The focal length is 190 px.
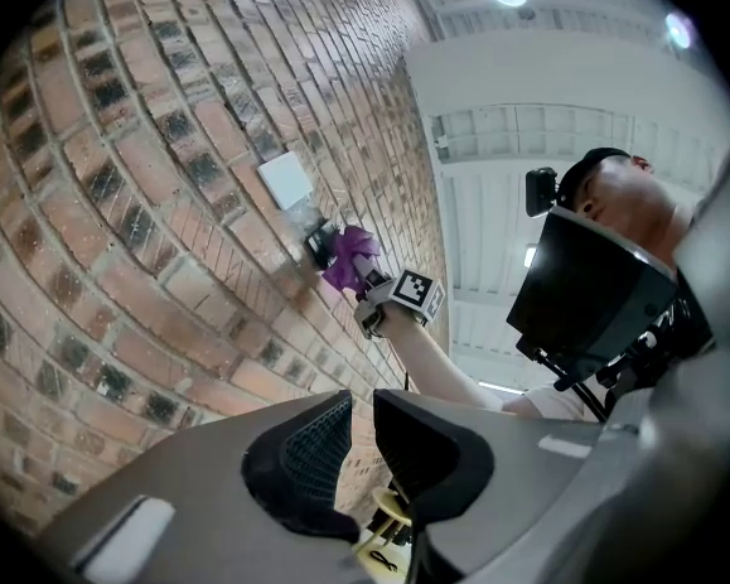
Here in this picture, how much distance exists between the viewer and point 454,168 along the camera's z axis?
3.843ft

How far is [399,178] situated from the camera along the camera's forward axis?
27.02 inches

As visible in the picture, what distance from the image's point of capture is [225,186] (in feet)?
0.74

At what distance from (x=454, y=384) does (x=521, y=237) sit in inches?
70.78

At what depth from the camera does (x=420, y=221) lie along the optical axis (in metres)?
0.93

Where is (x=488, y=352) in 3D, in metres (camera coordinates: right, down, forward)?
(2.001, 0.981, 2.741)

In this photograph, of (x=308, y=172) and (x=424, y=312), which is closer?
(x=424, y=312)

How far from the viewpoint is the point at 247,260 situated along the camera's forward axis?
28.0 cm

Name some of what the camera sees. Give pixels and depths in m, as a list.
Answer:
- cloth (349, 255): 0.408 m

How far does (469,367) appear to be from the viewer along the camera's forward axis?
3339 mm

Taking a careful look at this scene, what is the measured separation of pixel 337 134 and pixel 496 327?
2.77 m

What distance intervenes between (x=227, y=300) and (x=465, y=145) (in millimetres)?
1735

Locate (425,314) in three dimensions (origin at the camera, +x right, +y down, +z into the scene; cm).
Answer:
(9.9, 3.7, 30.4)

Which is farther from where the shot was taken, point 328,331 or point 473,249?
point 473,249

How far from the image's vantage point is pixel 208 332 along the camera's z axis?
0.776ft

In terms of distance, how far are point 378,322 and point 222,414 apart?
13.22 inches

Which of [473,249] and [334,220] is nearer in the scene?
[334,220]

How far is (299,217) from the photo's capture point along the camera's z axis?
352mm
